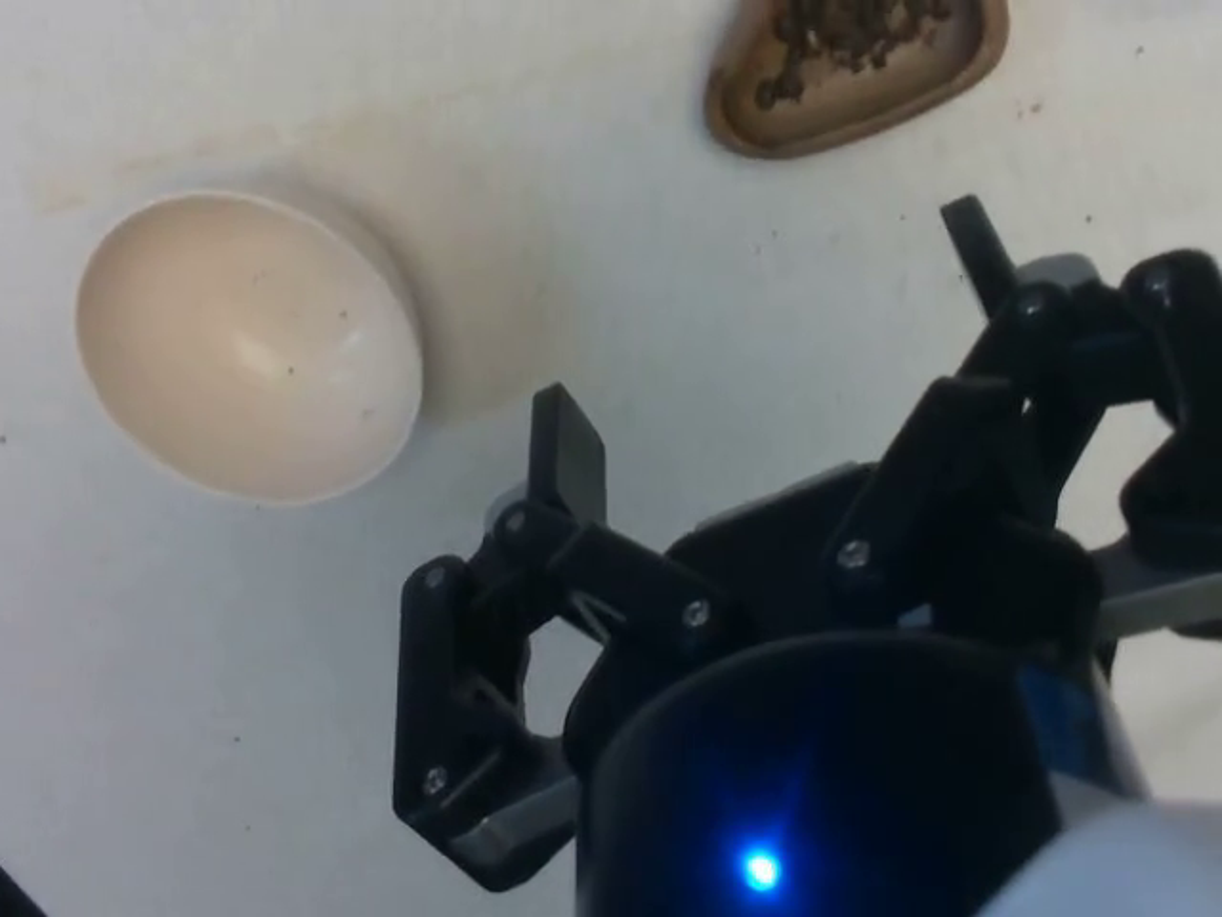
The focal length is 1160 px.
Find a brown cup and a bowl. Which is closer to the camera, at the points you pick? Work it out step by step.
Brown cup: pixel (844, 73), depth ~ 37.9 cm
Bowl: pixel (243, 342), depth ~ 44.9 cm
Depths: 37.9 < 44.9
Answer: brown cup
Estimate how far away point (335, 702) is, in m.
0.563
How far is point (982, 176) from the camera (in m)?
0.397
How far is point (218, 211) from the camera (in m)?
0.393
